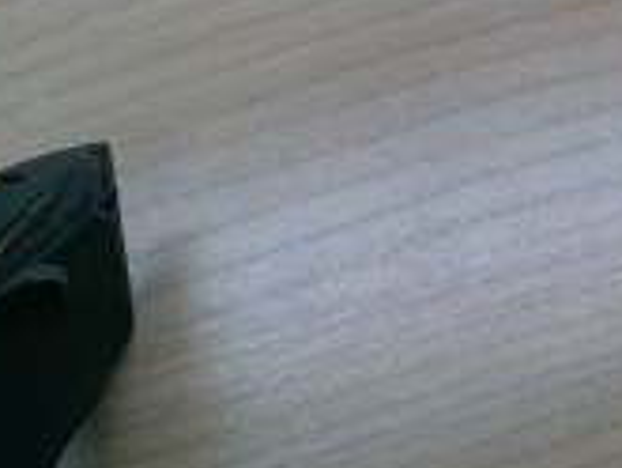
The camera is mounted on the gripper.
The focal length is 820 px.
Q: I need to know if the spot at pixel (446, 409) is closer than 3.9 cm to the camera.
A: nope
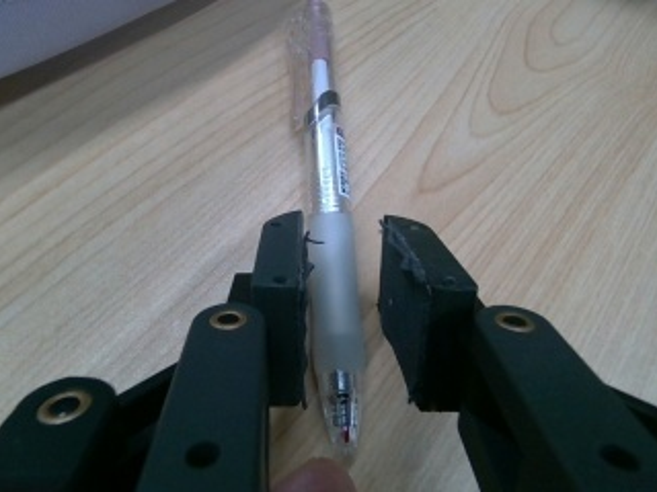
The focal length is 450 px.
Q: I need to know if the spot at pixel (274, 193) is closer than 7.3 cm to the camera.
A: nope
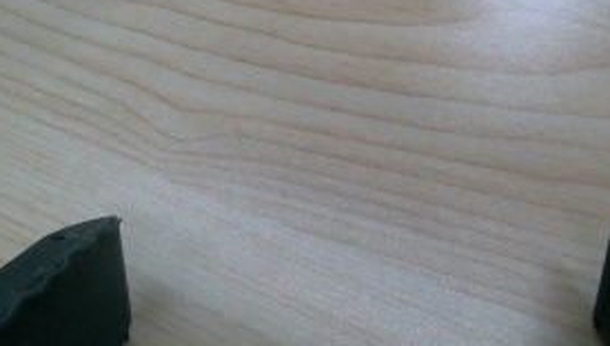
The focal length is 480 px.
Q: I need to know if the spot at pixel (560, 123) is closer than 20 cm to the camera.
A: yep
